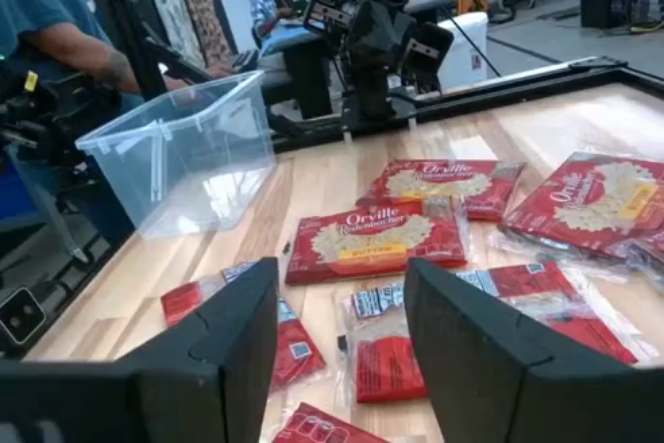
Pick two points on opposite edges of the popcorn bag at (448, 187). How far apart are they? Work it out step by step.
Real span ≈ 15.5 cm
Endpoints: (373, 183), (511, 192)
Span in pixels = √((511 - 373)² + (192 - 183)²) = 138 px
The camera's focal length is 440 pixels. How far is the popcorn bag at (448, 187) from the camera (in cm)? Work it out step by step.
Depth = focal length · real span / span in pixels = 440 · 15.5 / 138 = 49.4 cm
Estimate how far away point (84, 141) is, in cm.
51.1
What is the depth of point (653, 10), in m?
4.409
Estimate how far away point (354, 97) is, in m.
0.805
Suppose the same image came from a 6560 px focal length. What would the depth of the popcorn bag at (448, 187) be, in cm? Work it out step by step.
Depth = focal length · real span / span in pixels = 6560 · 15.5 / 138 = 736.8 cm
